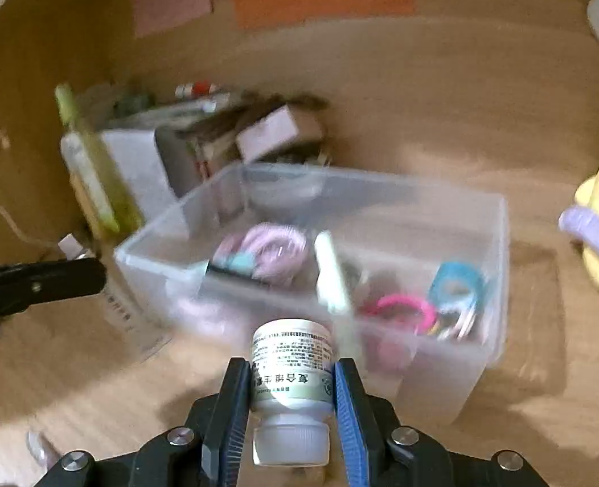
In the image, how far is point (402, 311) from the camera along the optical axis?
23.4 centimetres

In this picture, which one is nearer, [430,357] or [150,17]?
[430,357]

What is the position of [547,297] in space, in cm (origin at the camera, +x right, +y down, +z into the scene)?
(21.1, 3.9, 24.1)

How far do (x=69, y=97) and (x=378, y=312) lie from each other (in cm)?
38.5

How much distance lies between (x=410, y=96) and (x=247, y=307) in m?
0.282

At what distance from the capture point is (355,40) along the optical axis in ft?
1.078

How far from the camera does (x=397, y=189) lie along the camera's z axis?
280 mm

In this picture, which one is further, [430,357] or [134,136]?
[134,136]

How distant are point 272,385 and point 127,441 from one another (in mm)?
162

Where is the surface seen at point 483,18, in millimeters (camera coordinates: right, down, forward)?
(177, -224, 255)

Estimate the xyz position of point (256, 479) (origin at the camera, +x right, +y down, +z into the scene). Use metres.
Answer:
(-0.024, 0.131, 0.163)

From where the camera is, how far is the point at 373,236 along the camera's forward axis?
1.047ft

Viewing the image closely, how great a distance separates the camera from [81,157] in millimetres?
343

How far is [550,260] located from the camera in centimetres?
27.8

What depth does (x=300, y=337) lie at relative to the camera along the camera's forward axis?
0.372ft

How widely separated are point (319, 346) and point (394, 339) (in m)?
0.054

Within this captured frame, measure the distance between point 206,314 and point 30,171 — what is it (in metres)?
0.389

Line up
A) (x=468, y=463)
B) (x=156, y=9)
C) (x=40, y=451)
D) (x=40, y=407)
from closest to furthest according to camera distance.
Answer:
(x=468, y=463) < (x=40, y=451) < (x=40, y=407) < (x=156, y=9)

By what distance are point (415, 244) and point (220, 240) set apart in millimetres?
185

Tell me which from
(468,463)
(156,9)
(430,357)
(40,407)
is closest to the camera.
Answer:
(468,463)

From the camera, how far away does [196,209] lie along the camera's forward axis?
0.307 metres

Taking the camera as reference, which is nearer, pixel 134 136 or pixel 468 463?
pixel 468 463

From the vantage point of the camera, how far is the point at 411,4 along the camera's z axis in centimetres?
28.0
